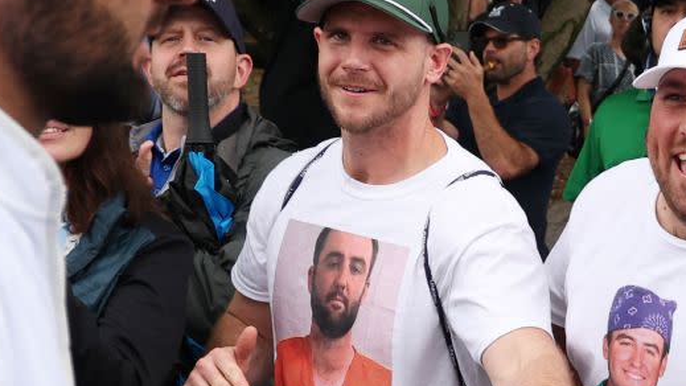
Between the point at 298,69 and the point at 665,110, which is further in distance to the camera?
the point at 298,69

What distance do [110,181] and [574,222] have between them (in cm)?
108

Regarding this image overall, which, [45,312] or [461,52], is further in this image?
[461,52]

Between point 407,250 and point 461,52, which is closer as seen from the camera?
point 407,250

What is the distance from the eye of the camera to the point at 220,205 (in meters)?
3.71

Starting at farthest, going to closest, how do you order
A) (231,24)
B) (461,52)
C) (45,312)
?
1. (461,52)
2. (231,24)
3. (45,312)

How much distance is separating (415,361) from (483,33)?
134 inches

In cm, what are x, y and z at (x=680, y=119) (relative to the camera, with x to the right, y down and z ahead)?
(73, -16, 279)

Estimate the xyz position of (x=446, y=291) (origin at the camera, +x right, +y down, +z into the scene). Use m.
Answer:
(0.22, 0.21, 2.69)

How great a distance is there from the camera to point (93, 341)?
2.58 m

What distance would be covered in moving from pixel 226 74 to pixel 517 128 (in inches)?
65.6

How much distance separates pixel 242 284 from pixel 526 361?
3.12ft

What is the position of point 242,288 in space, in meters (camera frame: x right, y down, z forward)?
(-0.25, 0.24, 3.19)

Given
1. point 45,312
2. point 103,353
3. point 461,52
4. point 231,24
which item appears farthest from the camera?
point 461,52

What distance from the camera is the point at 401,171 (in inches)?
115

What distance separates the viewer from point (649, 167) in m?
3.03

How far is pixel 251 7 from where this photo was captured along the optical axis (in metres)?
6.89

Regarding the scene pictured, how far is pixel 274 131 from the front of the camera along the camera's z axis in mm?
4117

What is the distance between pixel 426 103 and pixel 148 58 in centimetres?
138

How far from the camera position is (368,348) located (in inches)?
110

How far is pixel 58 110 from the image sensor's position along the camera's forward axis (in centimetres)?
115

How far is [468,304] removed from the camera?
261 centimetres

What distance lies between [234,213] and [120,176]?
31.6 inches
